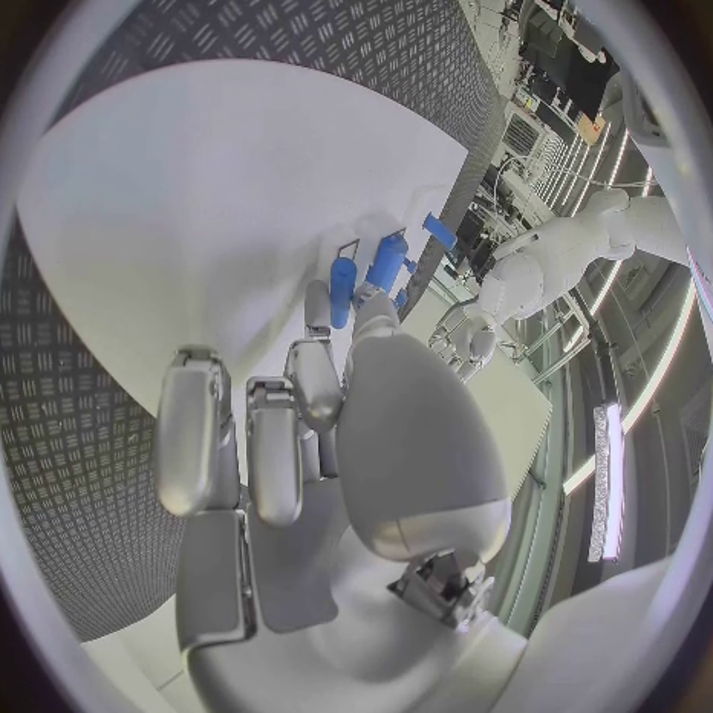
In this image, the depth of pixel x=239, y=369 is roughly 4 inches.
Comparing how far the block @ x=390, y=259 and pixel x=260, y=299 are from the camera, the nearer is pixel x=260, y=299.
Relative to the camera, pixel x=239, y=143 sits at a depth of 2 inches.
From where the picture was taken, pixel x=227, y=286 is about 3 inches away.
Measured from the camera, pixel x=514, y=458 is 40 inches away.
The straight-line distance between the block @ x=390, y=259 and pixel x=260, y=299 is 3 inches.
Going straight from pixel x=514, y=458 to pixel x=227, y=286 covers 59 inches.
